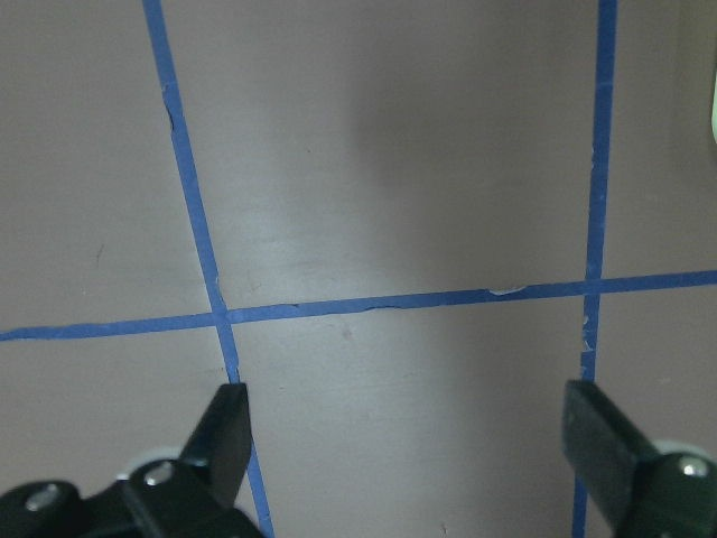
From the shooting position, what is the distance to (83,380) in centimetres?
36.8

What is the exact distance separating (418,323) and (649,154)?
17.0 cm

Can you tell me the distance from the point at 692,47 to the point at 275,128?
23.3cm

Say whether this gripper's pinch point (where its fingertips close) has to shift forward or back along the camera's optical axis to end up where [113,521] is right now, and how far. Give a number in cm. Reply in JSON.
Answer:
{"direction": "back", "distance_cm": 6.5}

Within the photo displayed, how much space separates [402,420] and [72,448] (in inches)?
9.73

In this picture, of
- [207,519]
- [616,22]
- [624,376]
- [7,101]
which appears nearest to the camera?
[207,519]

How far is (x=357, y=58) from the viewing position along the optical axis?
0.29 metres

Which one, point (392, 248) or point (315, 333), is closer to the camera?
point (392, 248)

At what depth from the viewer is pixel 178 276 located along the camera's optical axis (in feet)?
1.11

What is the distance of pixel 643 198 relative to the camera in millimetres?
310

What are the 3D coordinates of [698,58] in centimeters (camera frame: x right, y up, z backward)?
(17.9, 11.3, -28.3)

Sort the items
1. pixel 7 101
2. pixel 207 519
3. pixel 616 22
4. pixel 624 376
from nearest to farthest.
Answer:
pixel 207 519
pixel 616 22
pixel 7 101
pixel 624 376

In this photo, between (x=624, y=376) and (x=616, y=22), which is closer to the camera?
(x=616, y=22)

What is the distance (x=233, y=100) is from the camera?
300mm

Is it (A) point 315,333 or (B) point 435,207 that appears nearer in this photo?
(B) point 435,207

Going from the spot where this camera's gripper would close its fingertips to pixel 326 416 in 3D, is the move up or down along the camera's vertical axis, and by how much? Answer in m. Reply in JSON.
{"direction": "down", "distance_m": 0.067}

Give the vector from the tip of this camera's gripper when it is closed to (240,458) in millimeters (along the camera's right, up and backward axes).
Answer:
(-44, -10, 25)

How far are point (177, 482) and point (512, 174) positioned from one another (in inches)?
10.28

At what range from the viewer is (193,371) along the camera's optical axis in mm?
362

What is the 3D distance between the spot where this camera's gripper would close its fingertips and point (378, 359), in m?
0.20

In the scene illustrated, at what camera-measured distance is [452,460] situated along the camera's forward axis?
14.92 inches

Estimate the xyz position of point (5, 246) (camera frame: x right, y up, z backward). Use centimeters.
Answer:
(-23.3, 1.4, -33.5)

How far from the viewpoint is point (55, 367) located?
365 mm

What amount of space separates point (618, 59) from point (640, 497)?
0.855 feet

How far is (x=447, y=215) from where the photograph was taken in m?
0.32

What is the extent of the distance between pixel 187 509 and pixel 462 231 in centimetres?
25.8

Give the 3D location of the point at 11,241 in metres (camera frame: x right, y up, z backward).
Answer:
(-0.227, 0.016, -0.334)
